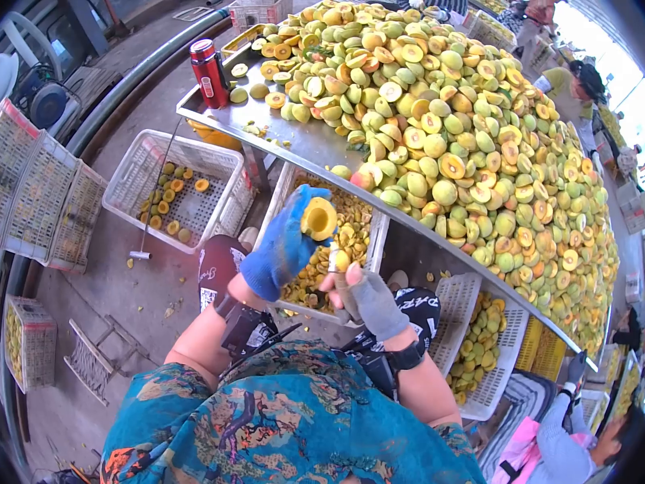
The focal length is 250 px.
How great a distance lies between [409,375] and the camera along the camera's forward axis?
320 mm

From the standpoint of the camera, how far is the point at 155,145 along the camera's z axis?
0.783 meters

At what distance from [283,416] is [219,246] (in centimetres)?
36.9

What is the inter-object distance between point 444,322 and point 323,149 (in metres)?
0.723

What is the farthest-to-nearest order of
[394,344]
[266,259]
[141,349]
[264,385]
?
[141,349], [394,344], [266,259], [264,385]

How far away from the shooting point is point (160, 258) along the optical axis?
868mm

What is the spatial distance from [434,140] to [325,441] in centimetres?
60.6

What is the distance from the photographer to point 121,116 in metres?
0.930

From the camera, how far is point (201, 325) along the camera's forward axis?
12.19 inches

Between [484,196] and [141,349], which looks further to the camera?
[141,349]

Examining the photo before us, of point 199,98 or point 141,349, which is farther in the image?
point 141,349

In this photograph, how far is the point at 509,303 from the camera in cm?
82.1

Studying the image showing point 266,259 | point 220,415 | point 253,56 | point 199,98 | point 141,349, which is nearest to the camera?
point 220,415

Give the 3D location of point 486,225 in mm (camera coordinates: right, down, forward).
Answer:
(425, -45, 538)

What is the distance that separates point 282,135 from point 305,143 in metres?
0.069

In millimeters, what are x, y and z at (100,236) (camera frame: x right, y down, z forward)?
(-1052, -30, 823)

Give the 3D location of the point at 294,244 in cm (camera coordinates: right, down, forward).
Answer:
(-3.5, 0.3, 30.6)

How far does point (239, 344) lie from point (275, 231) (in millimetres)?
152

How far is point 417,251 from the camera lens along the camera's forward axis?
982 millimetres

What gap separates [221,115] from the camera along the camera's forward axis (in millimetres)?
629

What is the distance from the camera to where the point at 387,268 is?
0.981 meters

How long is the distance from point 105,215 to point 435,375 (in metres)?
1.361

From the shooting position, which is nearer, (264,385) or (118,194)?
(264,385)
